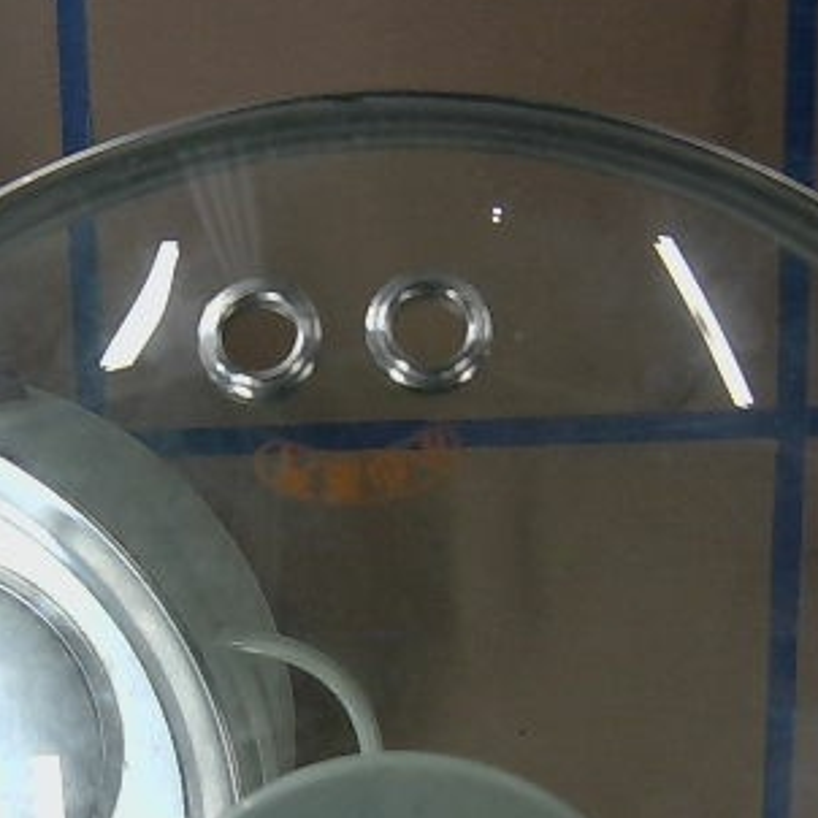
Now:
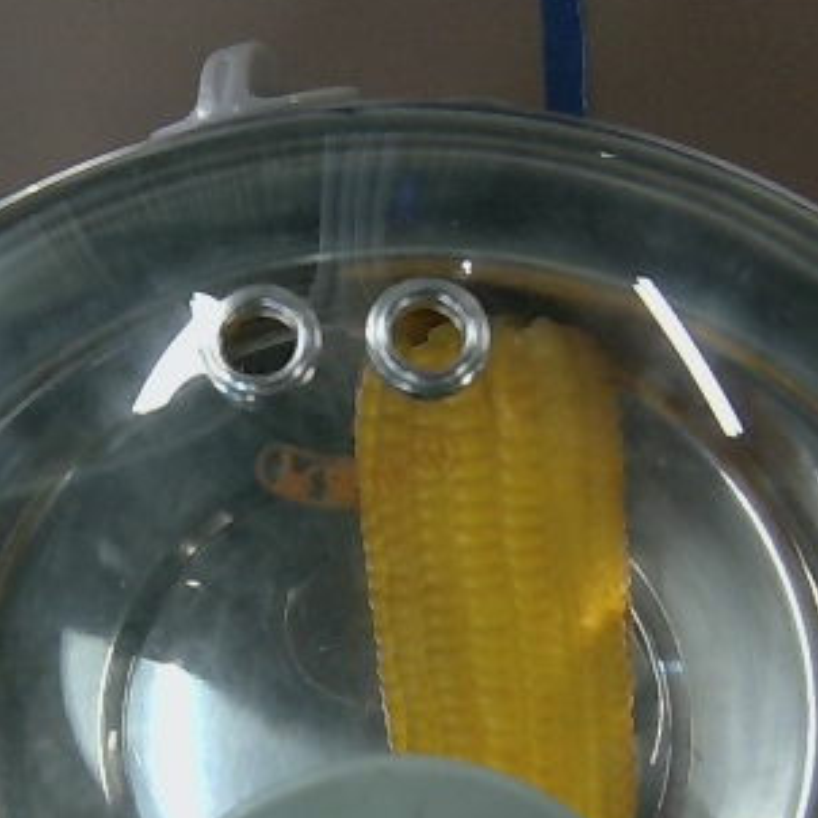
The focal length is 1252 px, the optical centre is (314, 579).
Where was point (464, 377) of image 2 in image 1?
moved
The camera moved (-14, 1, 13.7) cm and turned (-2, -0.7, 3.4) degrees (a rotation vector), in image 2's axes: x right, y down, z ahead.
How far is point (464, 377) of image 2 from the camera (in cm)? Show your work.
Same point in image 1: it moved, so can't triangulate
Estimated depth ≈ 21.9 cm
